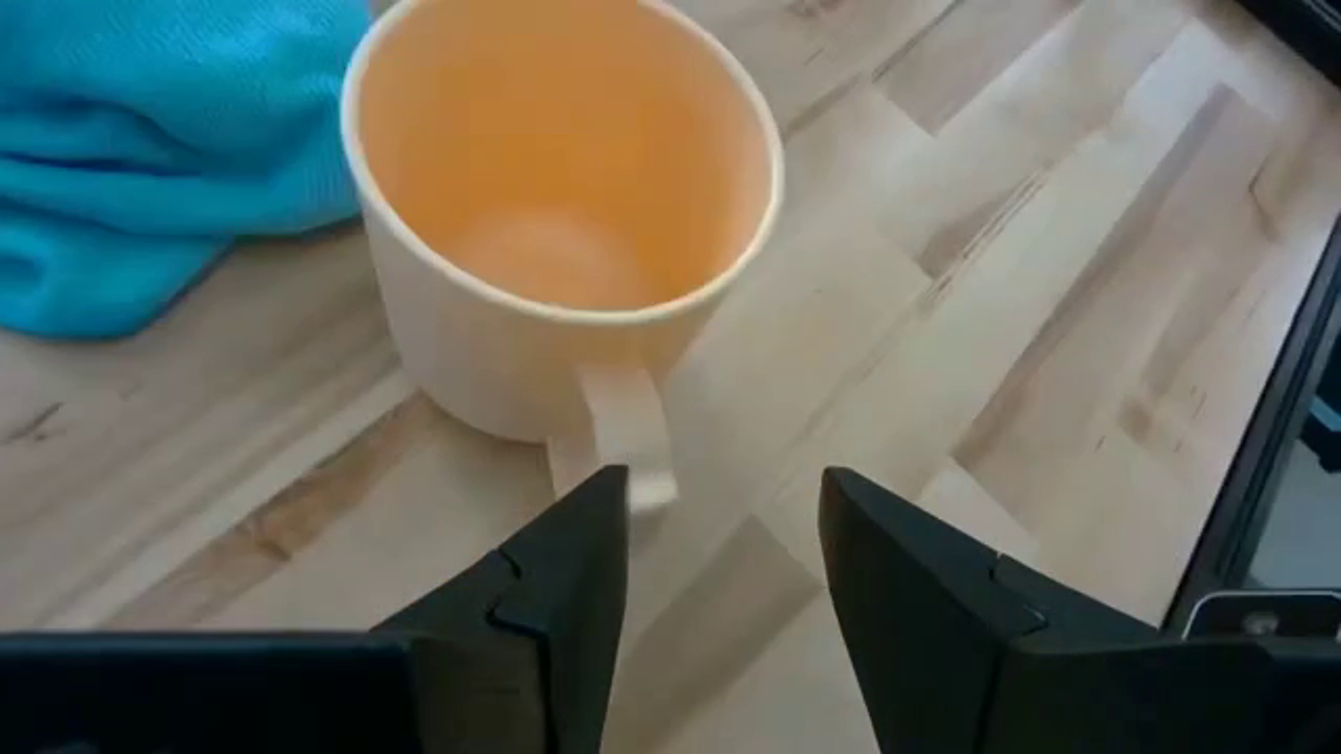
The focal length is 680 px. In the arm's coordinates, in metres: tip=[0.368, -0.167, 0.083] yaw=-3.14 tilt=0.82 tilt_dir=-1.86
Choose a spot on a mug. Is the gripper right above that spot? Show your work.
Mug: at (560, 128)
Spot straight below the gripper: (612, 582)
Error right in the picture ≈ -0.031 m
Error up in the picture ≈ 0.098 m
Picture right, in the arm's axes = (cos(yaw), sin(yaw)) = (cos(-3.14), sin(-3.14)) = (-1.000, -0.002)
Picture up, in the arm's axes = (-sin(yaw), cos(yaw)) = (0.002, -1.000)
Move = error right * picture right + error up * picture up = -0.031 * (-1.000, -0.002) + 0.098 * (0.002, -1.000) = (0.031, -0.098) m
New position = tip + move = (0.368, -0.167) + (0.031, -0.098) = (0.399, -0.265) m
Length of the move = sqrt(0.031^2 + (-0.098)^2) = 0.103 m
Lined up (within 0.02 m)? 0.103 >= 0.02, so no
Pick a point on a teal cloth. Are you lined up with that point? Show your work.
Teal cloth: at (170, 95)
Spot straight below the gripper: (612, 582)
Error right in the picture ≈ -0.122 m
Error up in the picture ≈ 0.100 m
Picture right, in the arm's axes = (cos(yaw), sin(yaw)) = (cos(-3.14), sin(-3.14)) = (-1.000, -0.002)
Picture up, in the arm's axes = (-sin(yaw), cos(yaw)) = (0.002, -1.000)
Move = error right * picture right + error up * picture up = -0.122 * (-1.000, -0.002) + 0.100 * (0.002, -1.000) = (0.122, -0.100) m
New position = tip + move = (0.368, -0.167) + (0.122, -0.100) = (0.490, -0.267) m
Length of the move = sqrt(0.122^2 + (-0.100)^2) = 0.158 m
Lined up (within 0.02 m)? 0.158 >= 0.02, so no
